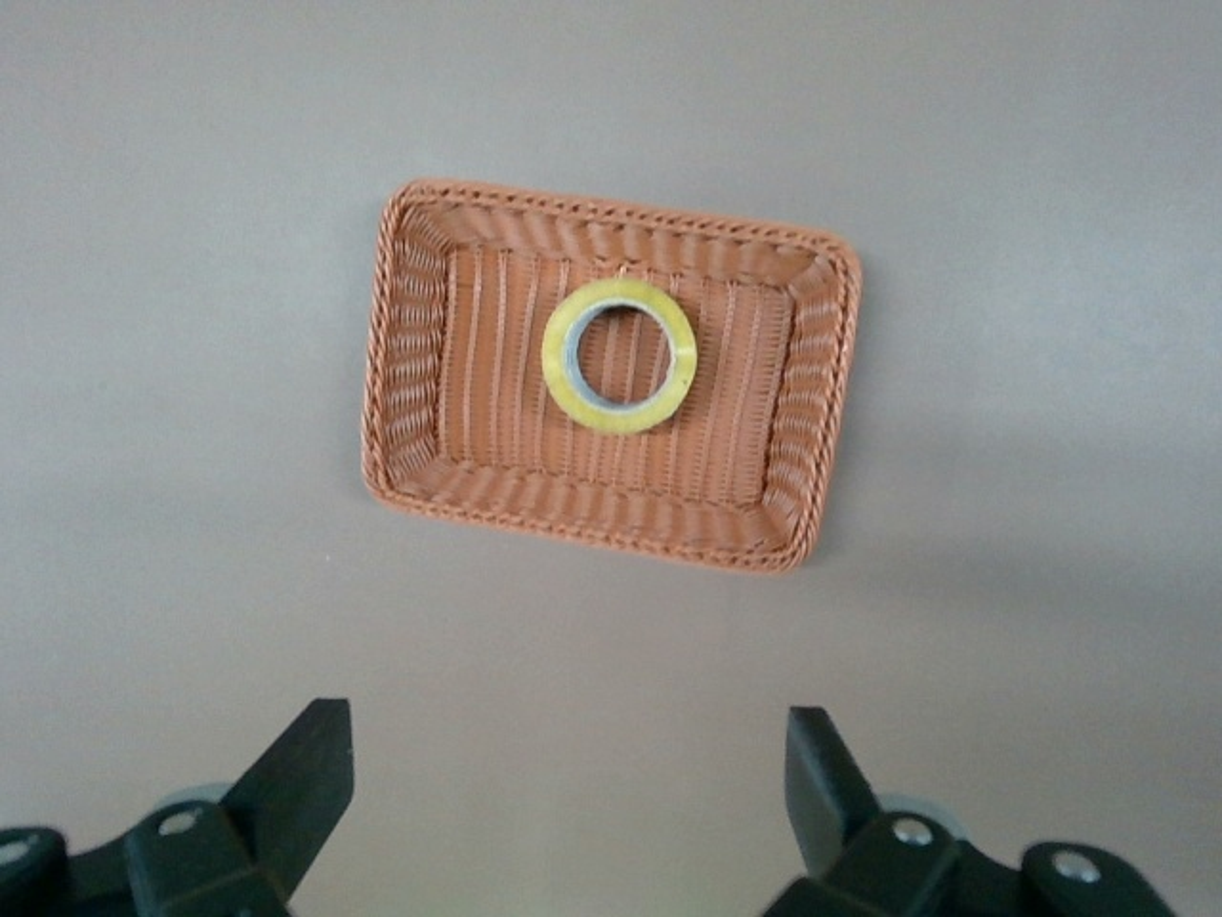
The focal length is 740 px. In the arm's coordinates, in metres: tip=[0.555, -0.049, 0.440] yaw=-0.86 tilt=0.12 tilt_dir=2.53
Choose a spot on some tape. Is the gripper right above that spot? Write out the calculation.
Tape: at (596, 411)
Where the gripper would land: (665, 479)
Gap right in the picture: about -0.048 m
Gap up in the picture: about 0.058 m
Picture right, in the arm's axes = (cos(yaw), sin(yaw)) = (cos(-0.86), sin(-0.86)) = (0.652, -0.758)
Picture up, in the arm's axes = (-sin(yaw), cos(yaw)) = (0.758, 0.652)
Move = gap right * picture right + gap up * picture up = -0.048 * (0.652, -0.758) + 0.058 * (0.758, 0.652) = (0.013, 0.074) m
Target = tip + move = (0.555, -0.049) + (0.013, 0.074) = (0.568, 0.025) m
Distance to move = sqrt(0.013^2 + 0.074^2) = 0.075 m
Lined up (within 0.02 m)? 0.075 >= 0.02, so no
